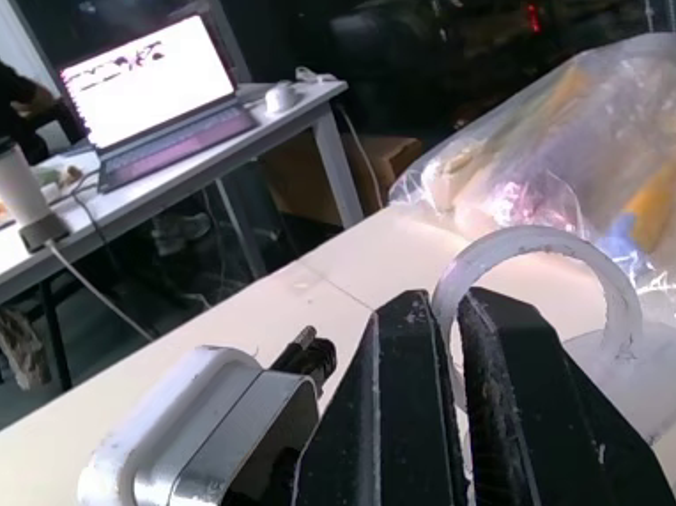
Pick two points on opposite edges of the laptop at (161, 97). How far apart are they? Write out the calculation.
True size ≈ 33.6 cm
Endpoints: (89, 128), (226, 71)
Size in the image = √((226 - 89)² + (128 - 71)²) = 148 px
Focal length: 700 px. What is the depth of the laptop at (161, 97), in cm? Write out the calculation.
Depth = focal length × true size / size in the image = 700 × 33.6 / 148 = 158.9 cm
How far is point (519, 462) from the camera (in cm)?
6.5
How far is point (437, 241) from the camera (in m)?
0.651
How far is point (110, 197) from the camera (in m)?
1.359
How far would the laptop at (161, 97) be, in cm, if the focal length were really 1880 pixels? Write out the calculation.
Depth = focal length × true size / size in the image = 1880 × 33.6 / 148 = 426.8 cm
